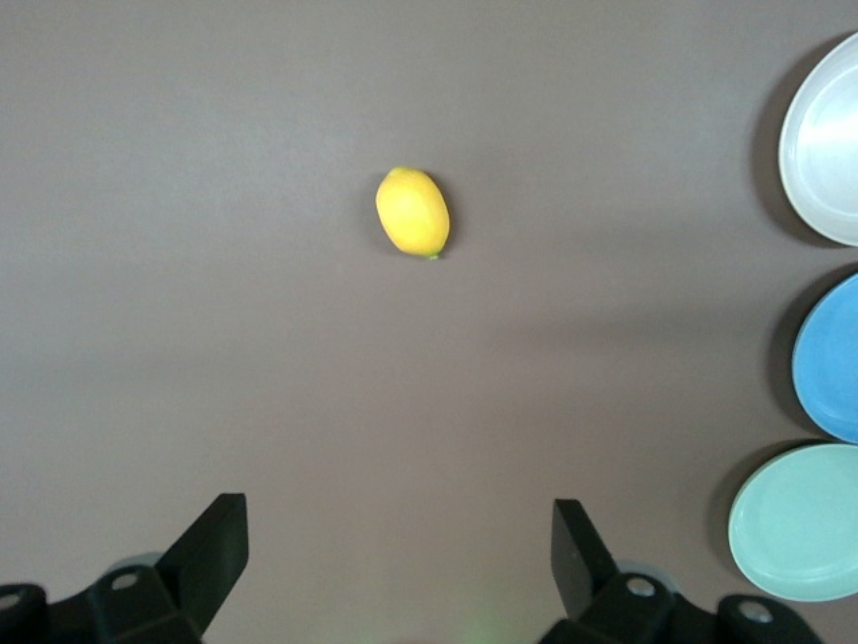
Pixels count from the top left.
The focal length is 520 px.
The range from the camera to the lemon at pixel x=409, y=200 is 47.5 cm.
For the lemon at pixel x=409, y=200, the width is 6.2 cm.
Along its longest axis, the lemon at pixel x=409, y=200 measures 9.0 cm.
